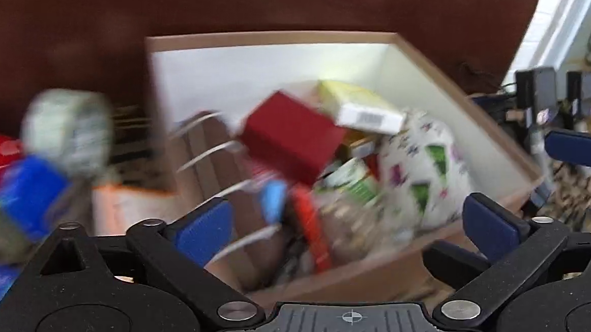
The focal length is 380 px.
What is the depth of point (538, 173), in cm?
32.5
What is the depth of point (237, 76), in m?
0.382
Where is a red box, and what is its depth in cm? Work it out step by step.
Pixel: (287, 134)
Opposite edges: (251, 113), (330, 160)
Size in the image = sqrt((330 - 251)^2 + (160 - 113)^2) = 92 px
Real size: about 7.9 cm
Depth = focal length * real size / size in the image = 380 * 7.9 / 92 = 32.6 cm
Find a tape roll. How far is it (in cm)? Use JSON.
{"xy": [66, 125], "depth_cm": 24.5}
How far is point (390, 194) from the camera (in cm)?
33.8
